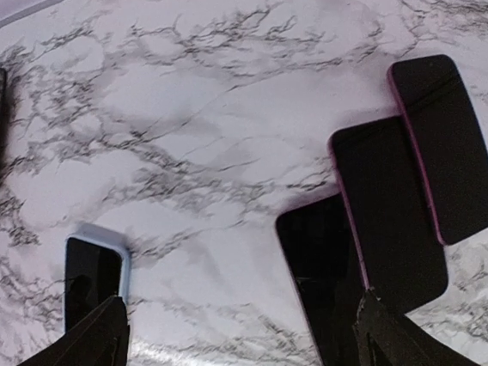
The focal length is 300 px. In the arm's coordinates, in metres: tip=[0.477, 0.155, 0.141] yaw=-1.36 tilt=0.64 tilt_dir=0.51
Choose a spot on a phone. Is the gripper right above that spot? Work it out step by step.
Phone: at (441, 123)
Going straight down, the gripper lands at: (278, 256)
Error right in the image ≈ 0.133 m
Error up in the image ≈ 0.095 m
Image right, in the arm's axes = (cos(yaw), sin(yaw)) = (cos(-1.36), sin(-1.36)) = (0.209, -0.978)
Image up, in the arm's axes = (-sin(yaw), cos(yaw)) = (0.978, 0.209)
Move = error right * image right + error up * image up = 0.133 * (0.209, -0.978) + 0.095 * (0.978, 0.209) = (0.121, -0.110) m
New position = tip + move = (0.477, 0.155) + (0.121, -0.110) = (0.598, 0.045) m
Distance to move = sqrt(0.121^2 + (-0.110)^2) = 0.164 m
Lined up (within 0.02 m)? 0.164 >= 0.02, so no
